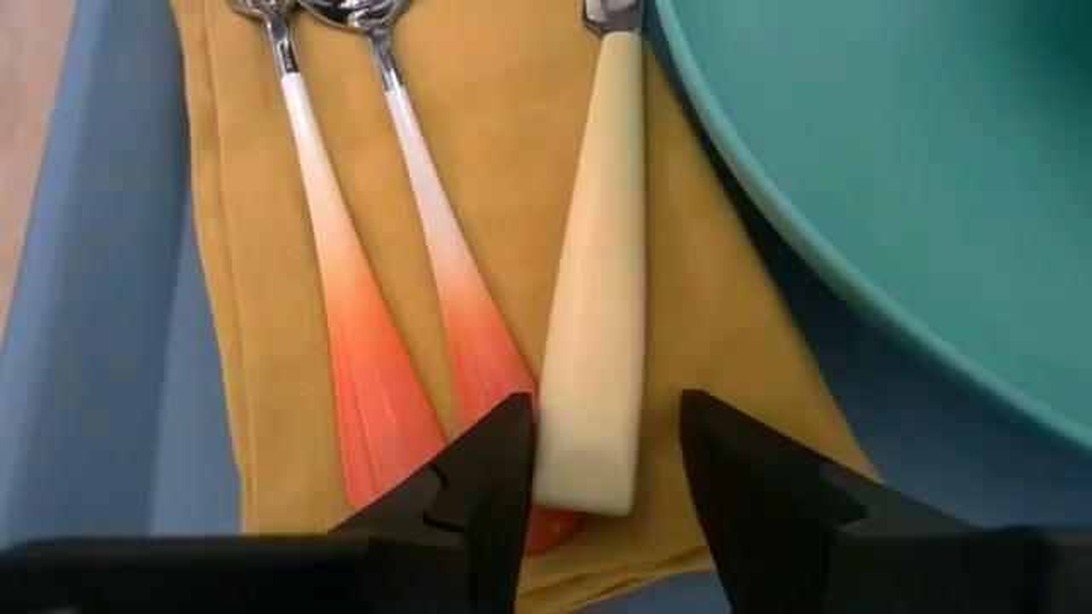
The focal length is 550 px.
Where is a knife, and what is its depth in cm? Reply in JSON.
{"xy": [592, 364], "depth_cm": 10.3}
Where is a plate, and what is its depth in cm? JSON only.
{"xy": [896, 110], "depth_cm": 12.4}
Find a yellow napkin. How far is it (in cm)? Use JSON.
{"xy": [495, 53], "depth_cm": 14.0}
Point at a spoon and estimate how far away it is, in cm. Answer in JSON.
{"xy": [490, 372], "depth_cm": 11.1}
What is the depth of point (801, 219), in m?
0.089
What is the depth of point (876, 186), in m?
0.116
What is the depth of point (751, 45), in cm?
13.0
